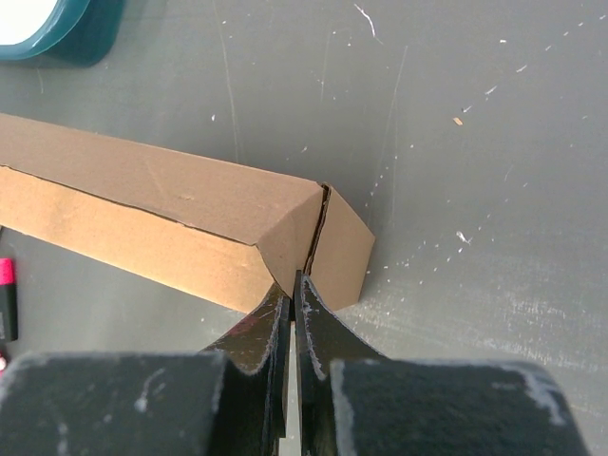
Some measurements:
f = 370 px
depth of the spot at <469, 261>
0.296 m
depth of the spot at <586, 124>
0.277 m
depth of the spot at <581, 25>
0.284 m
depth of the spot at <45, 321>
0.455 m
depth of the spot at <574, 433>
0.030 m
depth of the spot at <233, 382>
0.035 m
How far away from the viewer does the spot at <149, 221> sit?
0.166 m
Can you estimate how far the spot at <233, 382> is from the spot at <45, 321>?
0.533 m
